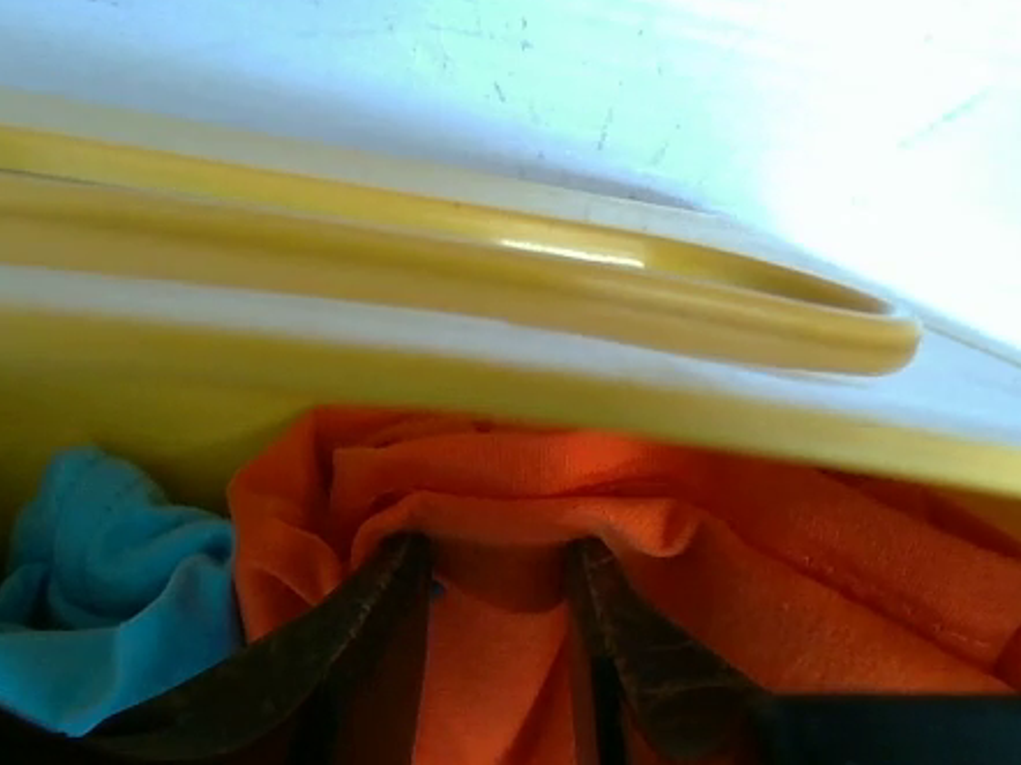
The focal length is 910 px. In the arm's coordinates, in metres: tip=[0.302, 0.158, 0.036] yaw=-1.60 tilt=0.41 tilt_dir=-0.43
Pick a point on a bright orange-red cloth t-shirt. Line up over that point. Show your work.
Bright orange-red cloth t-shirt: at (825, 583)
Where the gripper would land: (495, 556)
Gap right in the image ≈ 0.051 m
Gap up in the image ≈ -0.001 m
Image right, in the arm's axes = (cos(yaw), sin(yaw)) = (cos(-1.60), sin(-1.60)) = (-0.029, -1.000)
Image up, in the arm's axes = (-sin(yaw), cos(yaw)) = (1.000, -0.029)
Move = gap right × image right + gap up × image up = 0.051 × (-0.029, -1.000) + (-0.001) × (1.000, -0.029) = (-0.002, -0.051) m
Goal = tip + move = (0.302, 0.158) + (-0.002, -0.051) = (0.300, 0.107) m
Distance to move = √((-0.002)² + (-0.051)²) = 0.051 m
Lined up already (within 0.02 m)? 0.051 ≥ 0.02, so no
